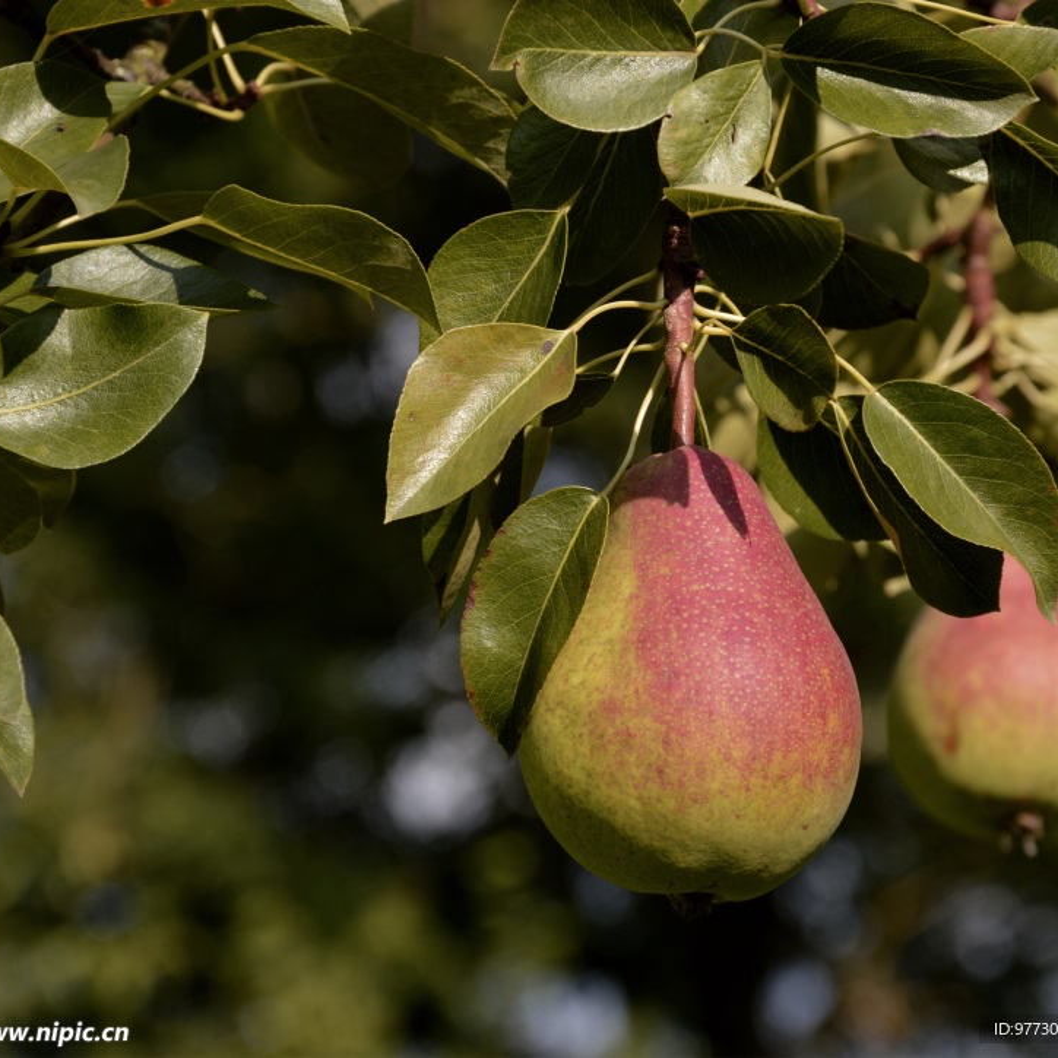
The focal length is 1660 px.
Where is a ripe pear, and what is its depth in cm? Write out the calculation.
Position in the image: (696, 697)
Edge pixels: (691, 909), (700, 450)
Apparent span = √((700 − 691)² + (909 − 450)²) = 459 px
Physical span ≈ 9.5 cm
Depth = focal length × physical span ÷ apparent span = 1660 × 9.5 ÷ 459 = 34.4 cm
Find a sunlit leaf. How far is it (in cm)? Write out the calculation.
Position in the image: (309, 243)
Edge pixels: (141, 198), (425, 282)
Apparent span = √((425 − 141)² + (282 − 198)²) = 296 px
Physical span ≈ 6.2 cm
Depth = focal length × physical span ÷ apparent span = 1660 × 6.2 ÷ 296 = 34.8 cm
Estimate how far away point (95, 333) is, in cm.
33.9
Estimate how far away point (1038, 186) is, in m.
0.37
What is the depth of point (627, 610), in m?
0.35
